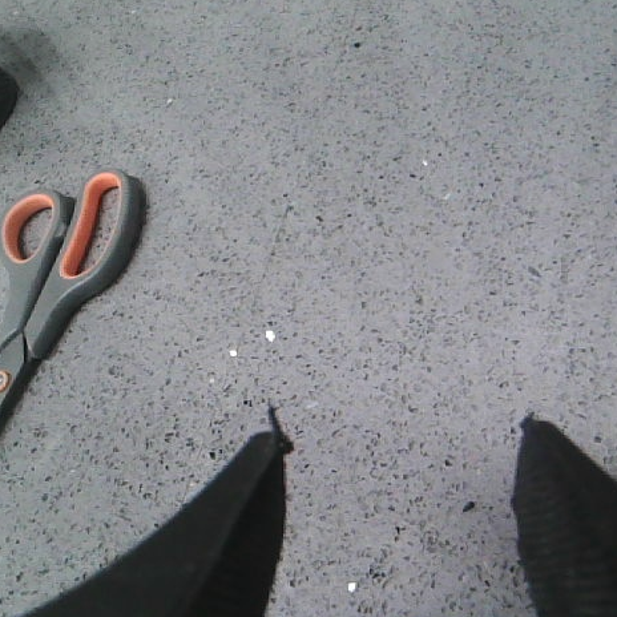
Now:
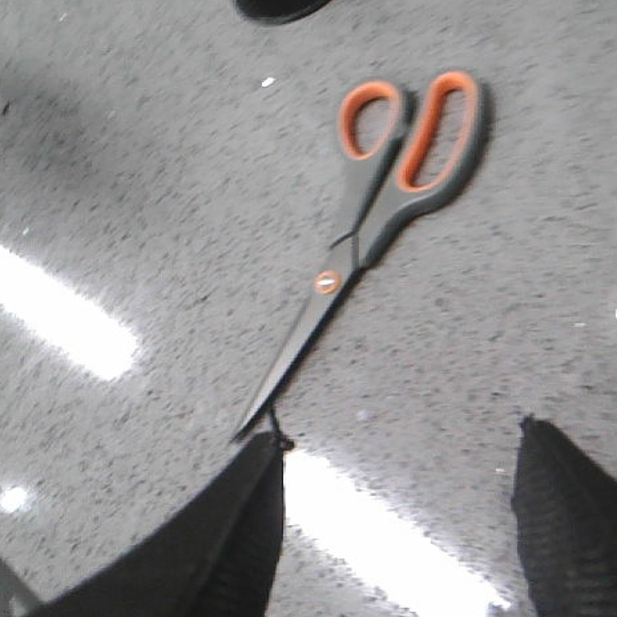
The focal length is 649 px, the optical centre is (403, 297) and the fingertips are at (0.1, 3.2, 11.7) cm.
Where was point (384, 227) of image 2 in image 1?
[50, 317]
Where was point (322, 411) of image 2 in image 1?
[5, 507]
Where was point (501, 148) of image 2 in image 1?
[157, 226]
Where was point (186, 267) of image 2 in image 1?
out of view
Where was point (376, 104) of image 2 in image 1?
[41, 215]
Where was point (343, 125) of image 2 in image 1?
[6, 238]
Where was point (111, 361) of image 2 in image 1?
out of view
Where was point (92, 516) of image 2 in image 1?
out of view
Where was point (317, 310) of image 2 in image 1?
out of view
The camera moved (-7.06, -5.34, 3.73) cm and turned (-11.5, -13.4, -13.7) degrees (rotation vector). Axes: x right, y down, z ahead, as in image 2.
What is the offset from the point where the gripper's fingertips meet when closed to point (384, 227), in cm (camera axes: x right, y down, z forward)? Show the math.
Match in image 1: (50, 317)
Lens distortion: small
With the camera's turn undone = (50, 317) rotated by (11.5, 13.4, 13.7) degrees = (240, 128)
Shift in x = 240 − 384 = -144 px
Pixels from centre = 240 − 403 = -163 px
Depth = (focal length × move right − pixels from centre × move ahead) ÷ shift = (649 × (-7.06) − (-163) × 3.73) ÷ (-144) = (-4581.94 − (-607.99)) ÷ (-144) = -3973.95 ÷ (-144) = 27.6 cm
Right of the camera = (x − centre x) × depth ÷ focal length = (384 − 403) × 27.6 ÷ 649 = -0.8 cm
Down from the camera = (y − centre y) × depth ÷ focal length = (227 − 297) × 27.6 ÷ 649 = -3.0 cm
Offset = (right, down, depth) − fingertips = (-0.8, -3.0, 27.6) − (0.1, 3.2, 11.7) = (-0.9, -6.2, 15.9) cm
Between the fingers? no
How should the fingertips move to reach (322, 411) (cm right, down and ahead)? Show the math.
Match in image 1: (5, 507)
Lens distortion: small
With the camera's turn undone = (5, 507) rotated by (11.5, 13.4, 13.7) degrees = (180, 287)
Shift in x = 180 − 322 = -142 px
Pixels from centre = 180 − 403 = -223 px
Depth = (focal length × move right − pixels from centre × move ahead) ÷ shift = (649 × (-7.06) − (-223) × 3.73) ÷ (-142) = (-4581.94 − (-831.79)) ÷ (-142) = -3750.15 ÷ (-142) = 26.4 cm
Right of the camera = (x − centre x) × depth ÷ focal length = (322 − 403) × 26.4 ÷ 649 = -3.3 cm
Down from the camera = (y − centre y) × depth ÷ focal length = (411 − 297) × 26.4 ÷ 649 = 4.6 cm
Offset = (right, down, depth) − fingertips = (-3.3, 4.6, 26.4) − (0.1, 3.2, 11.7) = (-3.4, 1.4, 14.7) cm
Between the fingers? no
